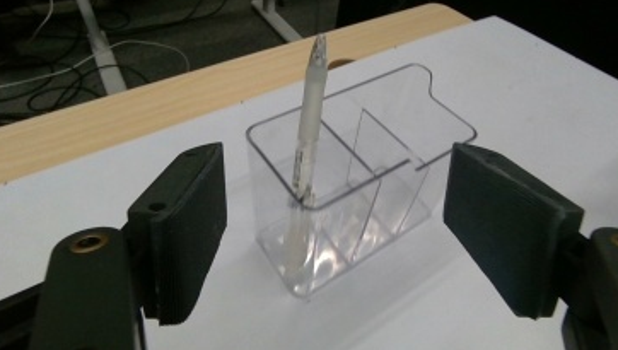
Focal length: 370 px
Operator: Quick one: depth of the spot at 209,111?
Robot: Close to 37.4cm.
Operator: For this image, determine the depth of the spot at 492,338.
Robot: That's 22.9cm.
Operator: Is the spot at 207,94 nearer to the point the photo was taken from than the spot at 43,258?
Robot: no
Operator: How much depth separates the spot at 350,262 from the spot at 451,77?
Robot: The gap is 16.0cm.
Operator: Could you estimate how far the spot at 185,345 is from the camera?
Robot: The spot at 185,345 sits about 21.6cm away.
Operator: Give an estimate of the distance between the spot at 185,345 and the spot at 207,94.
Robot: Just about 25.6cm.
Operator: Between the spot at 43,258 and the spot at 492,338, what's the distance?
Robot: That's roughly 29.3cm.
